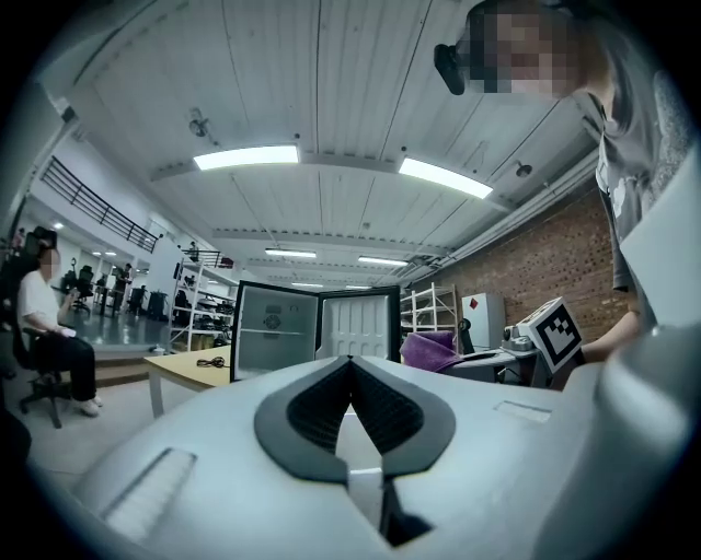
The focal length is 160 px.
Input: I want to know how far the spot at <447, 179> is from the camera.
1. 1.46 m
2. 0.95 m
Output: 1
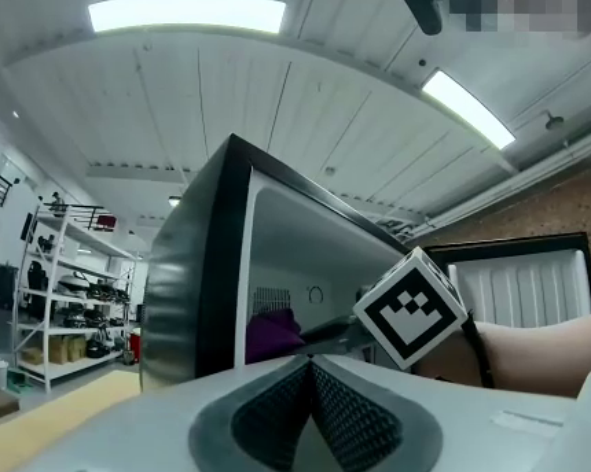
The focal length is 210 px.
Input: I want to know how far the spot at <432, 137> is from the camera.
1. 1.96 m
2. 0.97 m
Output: 1
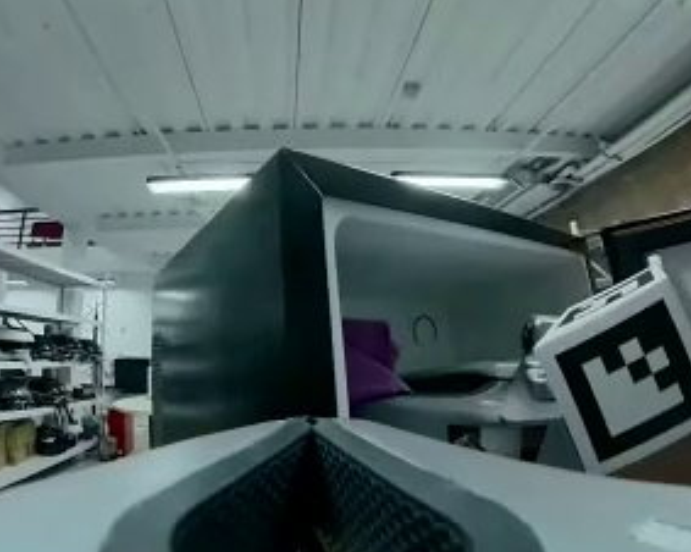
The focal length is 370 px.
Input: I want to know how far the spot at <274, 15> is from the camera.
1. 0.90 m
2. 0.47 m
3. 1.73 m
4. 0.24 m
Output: 3
